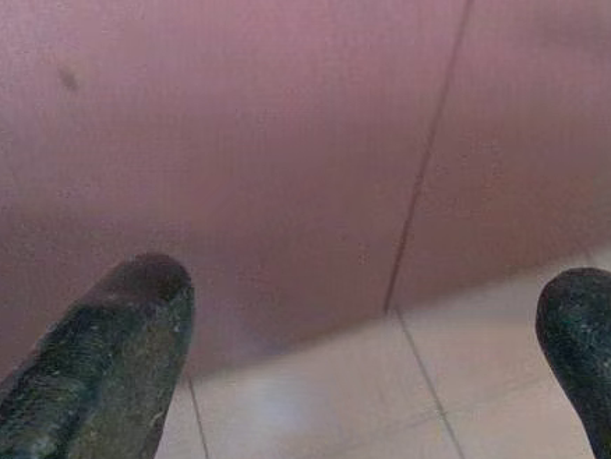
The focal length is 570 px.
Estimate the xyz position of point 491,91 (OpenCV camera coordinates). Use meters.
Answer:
(0.134, -0.099, 0.397)

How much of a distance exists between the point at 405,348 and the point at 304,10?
0.554 m

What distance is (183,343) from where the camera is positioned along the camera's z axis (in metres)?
0.098

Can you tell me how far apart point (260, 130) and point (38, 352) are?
29.4 cm

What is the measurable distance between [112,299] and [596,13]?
38.7 centimetres

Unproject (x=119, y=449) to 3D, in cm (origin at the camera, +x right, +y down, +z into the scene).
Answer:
(-2.4, 2.8, 7.1)

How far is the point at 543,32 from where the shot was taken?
362 mm

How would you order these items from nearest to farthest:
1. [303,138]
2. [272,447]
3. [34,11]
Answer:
[34,11] < [303,138] < [272,447]

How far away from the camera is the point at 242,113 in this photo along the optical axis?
0.335 metres

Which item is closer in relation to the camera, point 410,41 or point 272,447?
point 410,41

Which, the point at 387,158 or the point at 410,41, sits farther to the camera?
the point at 387,158

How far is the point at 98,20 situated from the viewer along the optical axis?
0.827 feet

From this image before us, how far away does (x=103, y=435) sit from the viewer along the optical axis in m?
0.066

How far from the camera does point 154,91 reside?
29.8cm

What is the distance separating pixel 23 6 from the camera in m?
0.237

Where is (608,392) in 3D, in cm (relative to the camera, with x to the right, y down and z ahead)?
(4.4, 2.4, 7.8)

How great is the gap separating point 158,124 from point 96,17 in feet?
0.252

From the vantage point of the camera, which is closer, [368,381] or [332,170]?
[332,170]

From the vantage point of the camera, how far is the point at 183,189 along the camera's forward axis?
0.375m

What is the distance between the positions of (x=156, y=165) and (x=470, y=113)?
228mm

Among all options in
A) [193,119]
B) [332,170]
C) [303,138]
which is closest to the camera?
[193,119]

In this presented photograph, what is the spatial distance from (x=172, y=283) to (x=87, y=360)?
0.089 feet

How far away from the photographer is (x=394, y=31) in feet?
1.055
